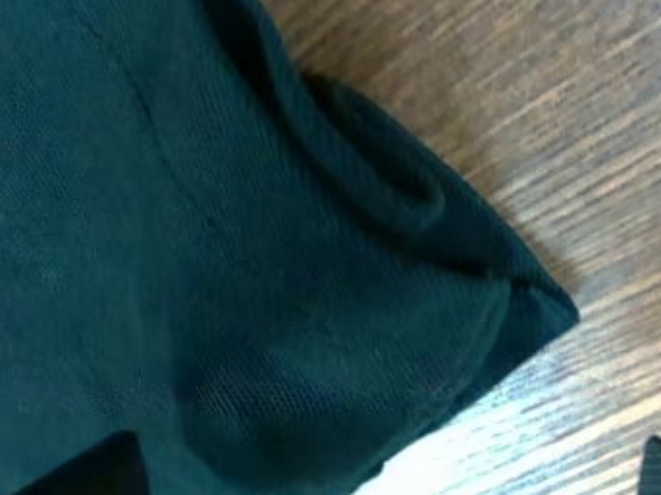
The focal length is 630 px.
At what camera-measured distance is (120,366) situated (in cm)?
12.0

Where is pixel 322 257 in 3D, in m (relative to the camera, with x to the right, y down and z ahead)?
(-0.001, 0.001, 0.095)

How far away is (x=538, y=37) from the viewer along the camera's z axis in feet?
0.259

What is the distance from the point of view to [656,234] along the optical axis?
0.090 meters

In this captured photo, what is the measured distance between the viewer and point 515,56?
0.081 m

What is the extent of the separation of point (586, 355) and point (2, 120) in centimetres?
10.0

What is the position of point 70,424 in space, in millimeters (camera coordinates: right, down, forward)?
(-51, 35, 132)

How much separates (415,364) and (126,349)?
2.10 inches

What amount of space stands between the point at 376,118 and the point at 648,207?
0.042 meters

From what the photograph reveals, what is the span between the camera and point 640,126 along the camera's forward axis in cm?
8.2

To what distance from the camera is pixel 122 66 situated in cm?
9.0

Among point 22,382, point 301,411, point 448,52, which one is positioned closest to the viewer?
point 448,52

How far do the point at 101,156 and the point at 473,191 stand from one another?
5.6 centimetres

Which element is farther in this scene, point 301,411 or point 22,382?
point 22,382

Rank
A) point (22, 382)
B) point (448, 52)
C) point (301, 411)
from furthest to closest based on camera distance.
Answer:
point (22, 382) → point (301, 411) → point (448, 52)

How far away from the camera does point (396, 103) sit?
0.087 metres

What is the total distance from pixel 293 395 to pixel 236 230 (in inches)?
1.17

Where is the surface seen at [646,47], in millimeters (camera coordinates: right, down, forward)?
(41, -26, 77)

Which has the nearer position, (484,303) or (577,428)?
(484,303)

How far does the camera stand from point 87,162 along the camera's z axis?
3.90 inches

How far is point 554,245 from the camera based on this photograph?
94mm

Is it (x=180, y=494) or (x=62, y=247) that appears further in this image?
(x=180, y=494)

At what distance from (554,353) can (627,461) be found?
0.102 feet
